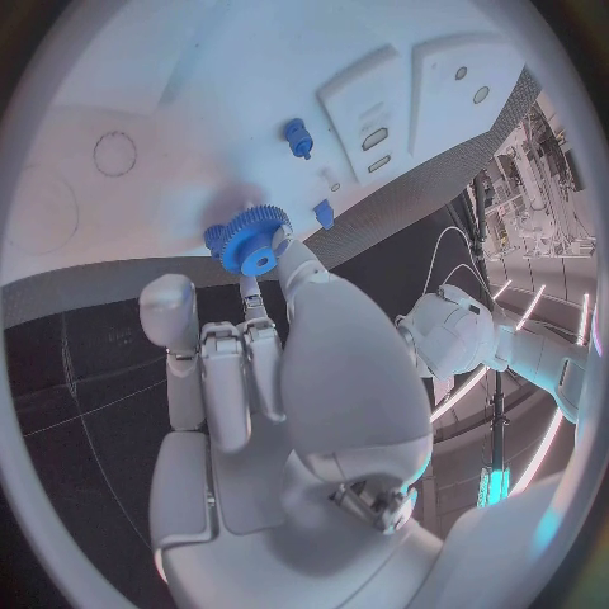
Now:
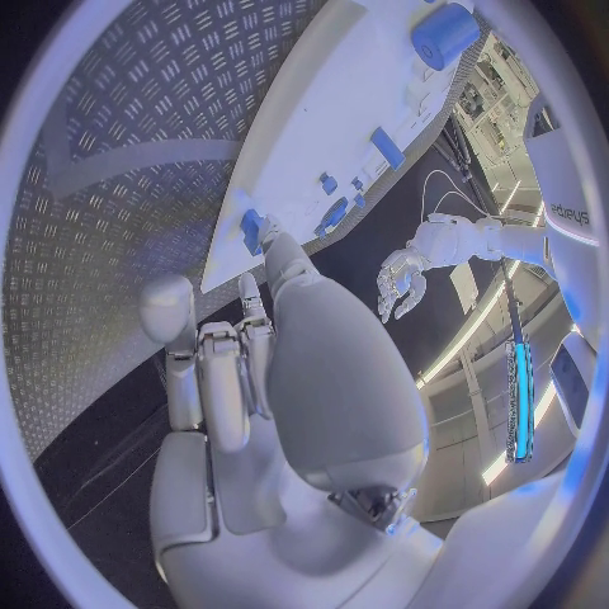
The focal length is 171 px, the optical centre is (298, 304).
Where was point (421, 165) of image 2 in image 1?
[428, 226]
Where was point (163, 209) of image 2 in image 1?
moved
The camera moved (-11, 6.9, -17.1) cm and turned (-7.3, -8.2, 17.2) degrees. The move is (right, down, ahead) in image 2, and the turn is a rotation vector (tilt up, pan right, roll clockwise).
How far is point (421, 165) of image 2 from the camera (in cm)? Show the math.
In image 1: (428, 226)
Lens distortion: too large to triangulate
Depth ≈ 61.7 cm
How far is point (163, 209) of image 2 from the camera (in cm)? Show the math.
In image 1: it moved, so can't triangulate
Depth ≈ 7.2 cm
